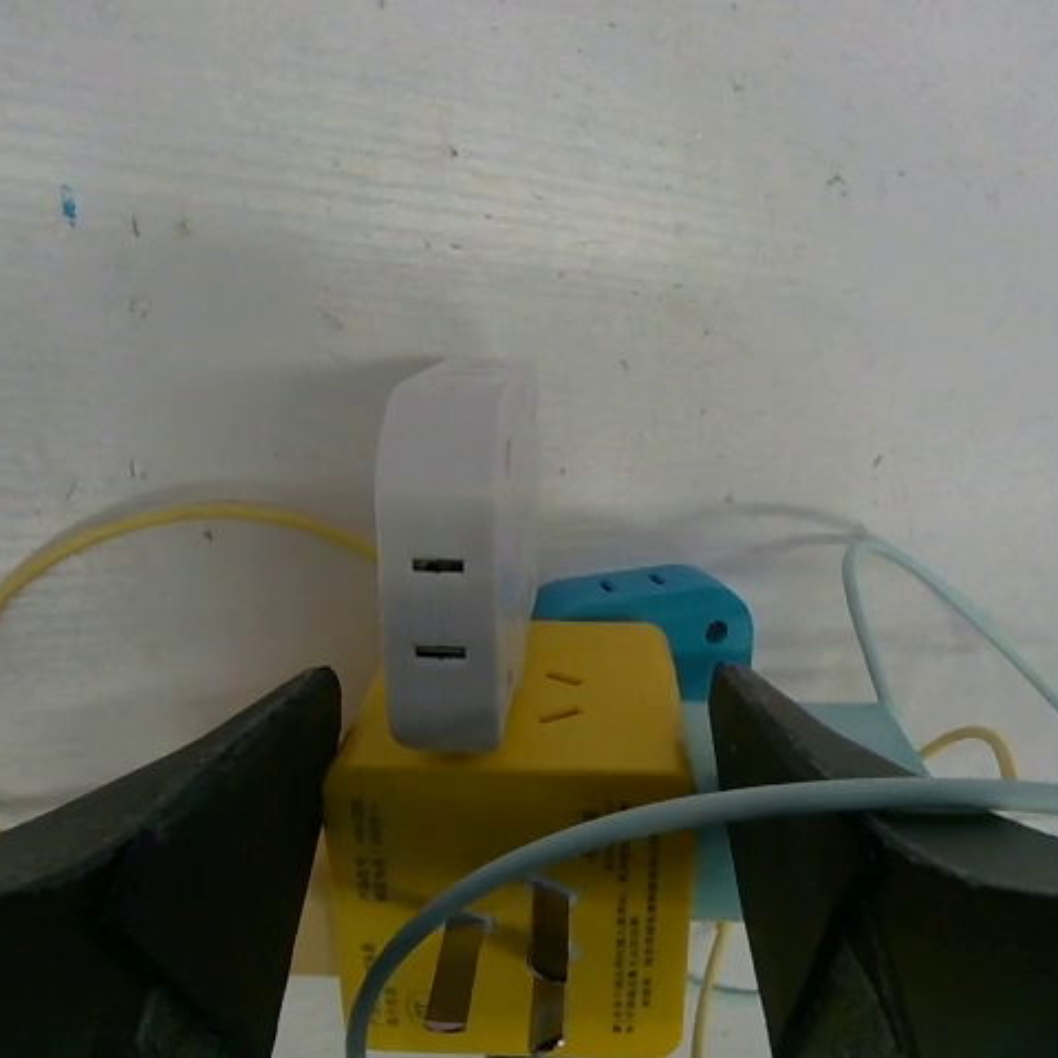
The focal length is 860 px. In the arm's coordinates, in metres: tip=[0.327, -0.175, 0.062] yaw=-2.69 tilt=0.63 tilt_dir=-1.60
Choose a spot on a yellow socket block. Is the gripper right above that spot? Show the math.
Yellow socket block: pixel (591, 748)
Where the gripper would land: (526, 678)
Offset right in the image ≈ 0.004 m
Offset up in the image ≈ -0.002 m
Image right, in the arm's axes = (cos(yaw), sin(yaw)) = (cos(-2.69), sin(-2.69)) = (-0.900, -0.436)
Image up, in the arm's axes = (-sin(yaw), cos(yaw)) = (0.436, -0.900)
Move = offset right × image right + offset up × image up = 0.004 × (-0.900, -0.436) + (-0.002) × (0.436, -0.900) = (-0.004, 0.000) m
New position = tip + move = (0.327, -0.175) + (-0.004, 0.000) = (0.323, -0.175) m
Distance to move = √((-0.004)² + 0.000²) = 0.004 m
Lined up (within 0.02 m)? 0.004 < 0.02, so yes
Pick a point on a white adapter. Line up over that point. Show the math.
White adapter: pixel (455, 474)
Where the gripper would land: (526, 678)
Offset right in the image ≈ -0.017 m
Offset up in the image ≈ 0.043 m
Image right, in the arm's axes = (cos(yaw), sin(yaw)) = (cos(-2.69), sin(-2.69)) = (-0.900, -0.436)
Image up, in the arm's axes = (-sin(yaw), cos(yaw)) = (0.436, -0.900)
Move = offset right × image right + offset up × image up = -0.017 × (-0.900, -0.436) + 0.043 × (0.436, -0.900) = (0.034, -0.031) m
New position = tip + move = (0.327, -0.175) + (0.034, -0.031) = (0.361, -0.206) m
Distance to move = √(0.034² + (-0.031)²) = 0.046 m
Lined up already (within 0.02 m)? 0.046 ≥ 0.02, so no
